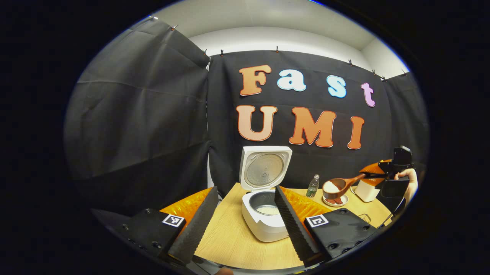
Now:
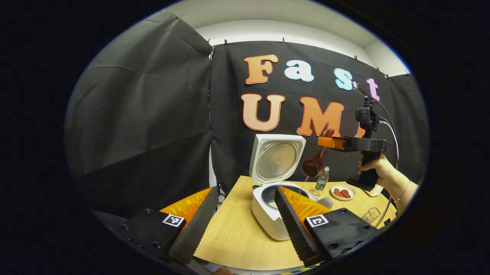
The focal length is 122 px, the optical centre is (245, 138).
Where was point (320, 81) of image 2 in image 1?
[312, 90]
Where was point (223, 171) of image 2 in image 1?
[221, 178]
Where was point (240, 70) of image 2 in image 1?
[235, 82]
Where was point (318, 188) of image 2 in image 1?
[309, 195]
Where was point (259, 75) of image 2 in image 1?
[253, 86]
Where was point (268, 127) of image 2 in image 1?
[261, 137]
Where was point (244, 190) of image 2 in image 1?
[238, 195]
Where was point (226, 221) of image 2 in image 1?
[218, 223]
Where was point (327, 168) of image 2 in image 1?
[317, 176]
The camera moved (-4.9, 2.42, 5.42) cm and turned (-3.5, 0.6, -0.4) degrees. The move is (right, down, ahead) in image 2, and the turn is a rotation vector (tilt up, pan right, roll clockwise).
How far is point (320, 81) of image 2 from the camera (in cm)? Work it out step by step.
Same point in image 1: (312, 90)
Lens distortion: too large to triangulate
Depth ≈ 70.4 cm
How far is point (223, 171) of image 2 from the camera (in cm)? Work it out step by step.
Same point in image 1: (221, 178)
Lens distortion: too large to triangulate
Depth ≈ 105.0 cm
